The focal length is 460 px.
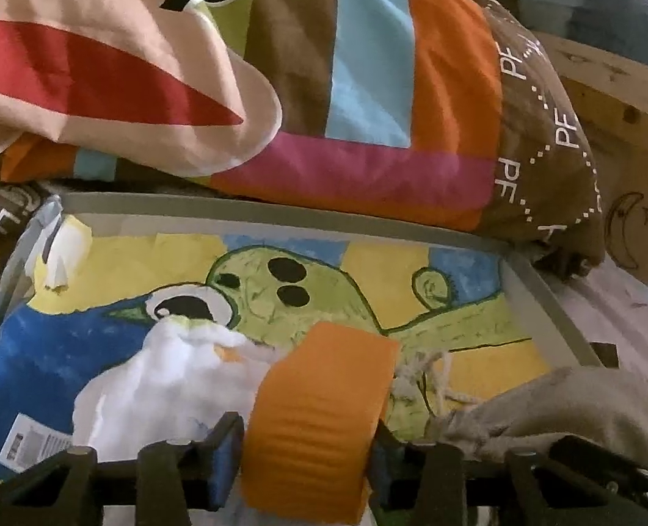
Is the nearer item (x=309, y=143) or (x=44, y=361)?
(x=44, y=361)

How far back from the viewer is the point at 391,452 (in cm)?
9.9

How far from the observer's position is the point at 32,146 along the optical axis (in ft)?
0.88

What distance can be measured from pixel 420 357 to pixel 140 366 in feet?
0.60

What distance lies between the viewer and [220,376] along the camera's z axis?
0.18 m

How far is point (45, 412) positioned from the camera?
0.18 metres

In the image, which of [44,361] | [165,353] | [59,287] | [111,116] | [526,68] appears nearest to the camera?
[165,353]

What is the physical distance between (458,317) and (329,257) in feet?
0.35

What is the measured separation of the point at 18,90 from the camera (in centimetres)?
24.0

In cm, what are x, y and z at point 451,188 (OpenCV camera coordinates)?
(10.1, -6.0, 34.9)

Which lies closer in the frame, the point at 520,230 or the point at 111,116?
the point at 111,116

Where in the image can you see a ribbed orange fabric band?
(318, 425)

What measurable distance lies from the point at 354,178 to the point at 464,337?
14.1cm

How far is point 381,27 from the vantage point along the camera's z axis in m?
0.33

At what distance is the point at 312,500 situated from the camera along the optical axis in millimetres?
118

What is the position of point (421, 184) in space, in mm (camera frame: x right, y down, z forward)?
(76, -62, 343)

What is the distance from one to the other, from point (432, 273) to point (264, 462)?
0.27m

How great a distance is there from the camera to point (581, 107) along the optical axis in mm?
633
